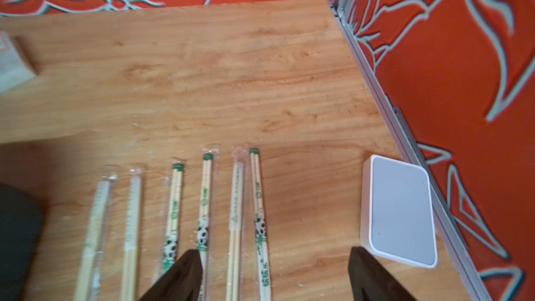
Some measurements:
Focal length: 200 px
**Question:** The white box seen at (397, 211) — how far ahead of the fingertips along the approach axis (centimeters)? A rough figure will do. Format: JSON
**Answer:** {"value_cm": 10}

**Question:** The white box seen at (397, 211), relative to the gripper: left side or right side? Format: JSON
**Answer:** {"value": "right"}

